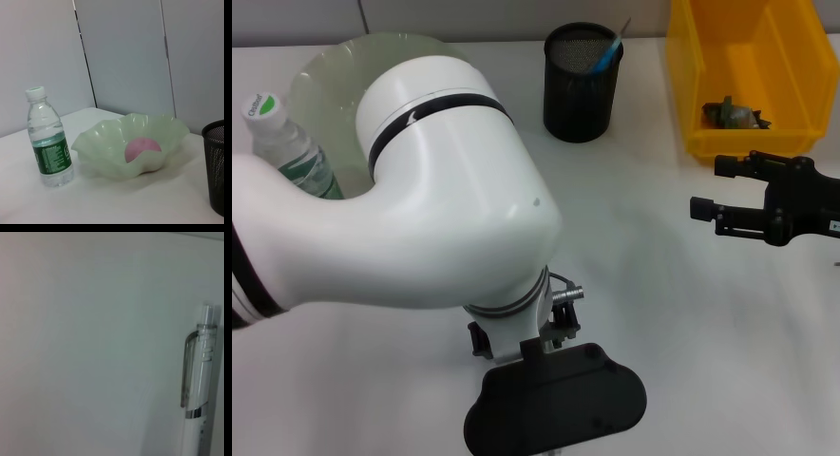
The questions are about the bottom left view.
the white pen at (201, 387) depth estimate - 17.4 centimetres
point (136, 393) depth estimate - 18.8 centimetres
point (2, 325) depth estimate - 19.6 centimetres
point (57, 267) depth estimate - 18.6 centimetres
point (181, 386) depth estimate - 18.3 centimetres
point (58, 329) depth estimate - 19.1 centimetres
